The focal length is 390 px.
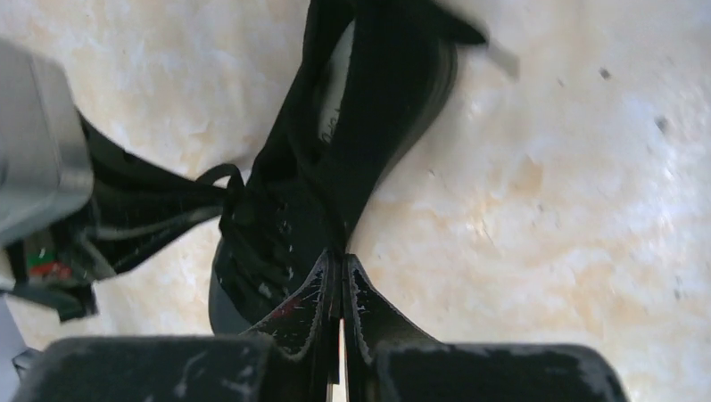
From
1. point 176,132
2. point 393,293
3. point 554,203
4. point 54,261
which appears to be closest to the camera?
point 54,261

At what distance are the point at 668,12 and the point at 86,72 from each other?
37.7cm

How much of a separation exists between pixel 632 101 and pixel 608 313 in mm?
108

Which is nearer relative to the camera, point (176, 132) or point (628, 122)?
point (628, 122)

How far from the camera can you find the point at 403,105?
19.9cm

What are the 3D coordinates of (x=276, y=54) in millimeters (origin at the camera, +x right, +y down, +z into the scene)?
(-47, -88, 233)

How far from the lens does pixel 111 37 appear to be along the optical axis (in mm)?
284

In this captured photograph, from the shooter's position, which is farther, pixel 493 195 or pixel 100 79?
pixel 100 79

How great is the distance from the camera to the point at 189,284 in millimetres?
345

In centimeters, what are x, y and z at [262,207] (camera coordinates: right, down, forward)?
(-5.5, 0.4, 22.9)

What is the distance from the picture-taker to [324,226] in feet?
0.727

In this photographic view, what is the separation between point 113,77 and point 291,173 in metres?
0.190

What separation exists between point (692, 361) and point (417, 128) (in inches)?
7.12

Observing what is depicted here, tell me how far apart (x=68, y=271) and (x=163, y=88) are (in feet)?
0.608

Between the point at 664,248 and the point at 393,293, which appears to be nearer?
the point at 664,248

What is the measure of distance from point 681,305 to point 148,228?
0.258 meters

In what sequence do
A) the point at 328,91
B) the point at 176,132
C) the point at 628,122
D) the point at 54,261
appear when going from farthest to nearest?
the point at 176,132 > the point at 328,91 > the point at 628,122 > the point at 54,261

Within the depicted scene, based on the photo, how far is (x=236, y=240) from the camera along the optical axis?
238 millimetres

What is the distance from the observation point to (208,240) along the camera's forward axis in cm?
31.3

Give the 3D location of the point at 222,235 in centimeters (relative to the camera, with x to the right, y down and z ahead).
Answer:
(-8.4, 2.2, 24.3)

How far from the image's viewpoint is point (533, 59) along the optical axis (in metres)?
0.179

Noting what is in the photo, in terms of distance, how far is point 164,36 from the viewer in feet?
0.864

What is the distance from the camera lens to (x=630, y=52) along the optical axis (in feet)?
0.535
